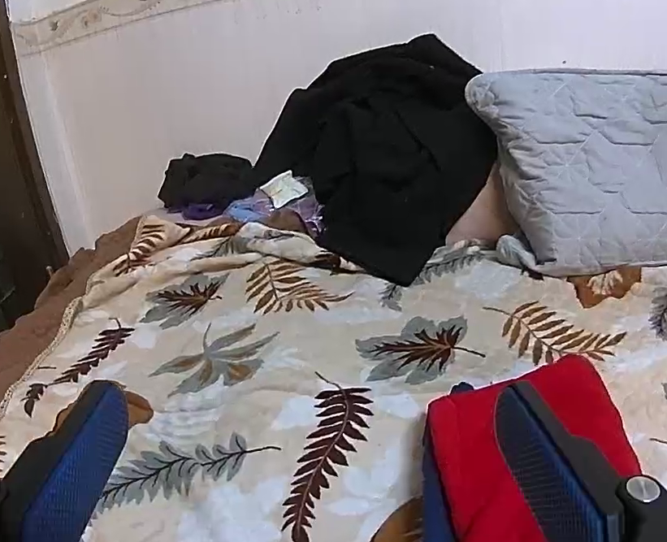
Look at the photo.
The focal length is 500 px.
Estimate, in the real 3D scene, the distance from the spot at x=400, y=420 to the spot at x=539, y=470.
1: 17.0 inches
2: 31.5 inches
1
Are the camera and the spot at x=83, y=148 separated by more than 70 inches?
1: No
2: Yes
1
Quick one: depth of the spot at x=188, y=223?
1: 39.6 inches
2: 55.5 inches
1
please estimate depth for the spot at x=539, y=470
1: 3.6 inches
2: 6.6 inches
1
